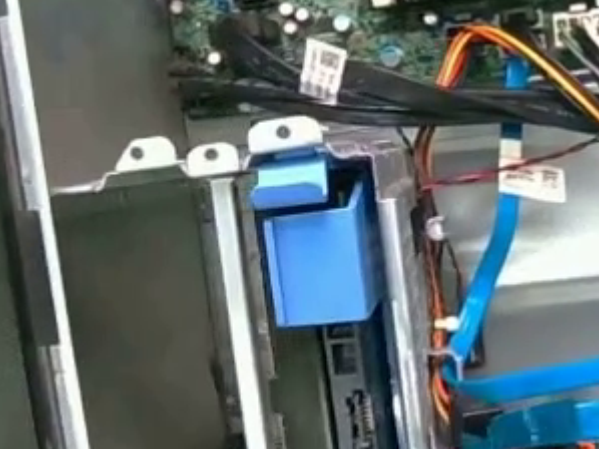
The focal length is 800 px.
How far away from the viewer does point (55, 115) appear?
0.729 feet

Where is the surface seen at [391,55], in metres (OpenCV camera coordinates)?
(0.036, -0.066, 0.308)

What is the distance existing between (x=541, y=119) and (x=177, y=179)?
0.404 feet

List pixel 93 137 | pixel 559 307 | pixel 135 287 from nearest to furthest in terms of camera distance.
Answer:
1. pixel 93 137
2. pixel 135 287
3. pixel 559 307

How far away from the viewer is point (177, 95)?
1.044ft

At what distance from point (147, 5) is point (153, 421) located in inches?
6.08

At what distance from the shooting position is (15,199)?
18.8cm

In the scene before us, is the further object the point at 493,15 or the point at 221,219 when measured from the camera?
the point at 493,15

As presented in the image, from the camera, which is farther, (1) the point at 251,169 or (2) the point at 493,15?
(2) the point at 493,15

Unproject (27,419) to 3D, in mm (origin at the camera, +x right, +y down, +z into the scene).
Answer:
(-62, 45, 189)

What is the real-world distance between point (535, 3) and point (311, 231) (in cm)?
16.4

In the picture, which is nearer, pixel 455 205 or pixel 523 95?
pixel 523 95

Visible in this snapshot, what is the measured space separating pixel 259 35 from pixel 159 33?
0.139ft

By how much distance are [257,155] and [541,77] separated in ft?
0.413

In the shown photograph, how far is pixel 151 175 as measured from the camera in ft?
0.653

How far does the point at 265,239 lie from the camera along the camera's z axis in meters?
0.185

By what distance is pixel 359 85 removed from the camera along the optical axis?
0.251m

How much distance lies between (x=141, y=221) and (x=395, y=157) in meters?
0.103

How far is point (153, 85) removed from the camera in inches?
11.97

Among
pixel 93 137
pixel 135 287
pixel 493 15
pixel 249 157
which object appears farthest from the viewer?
pixel 493 15

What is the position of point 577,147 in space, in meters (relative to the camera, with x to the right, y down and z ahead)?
(0.096, -0.027, 0.267)

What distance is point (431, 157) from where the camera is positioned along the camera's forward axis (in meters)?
0.281

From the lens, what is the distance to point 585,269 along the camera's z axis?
32.5cm
